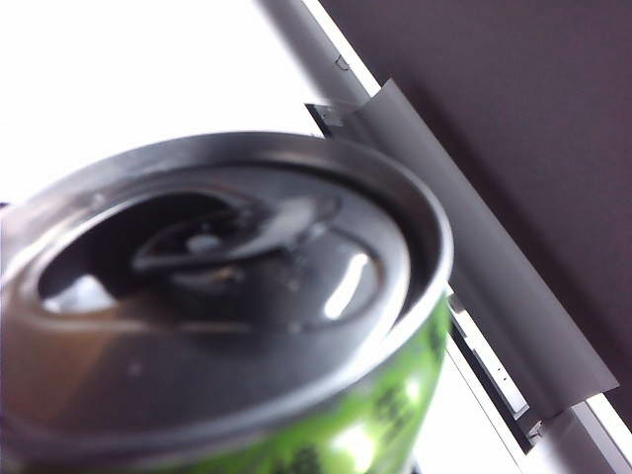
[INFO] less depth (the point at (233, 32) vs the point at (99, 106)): The point at (99, 106).
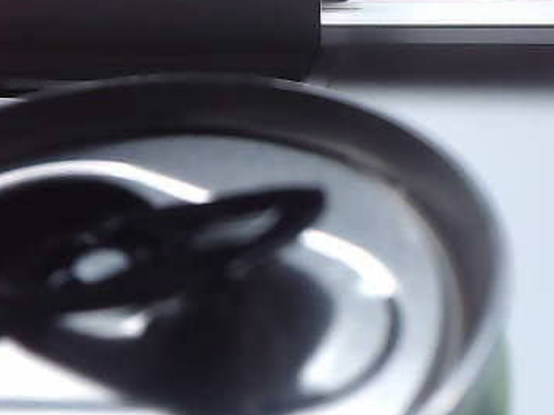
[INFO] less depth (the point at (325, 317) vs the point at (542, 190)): The point at (325, 317).
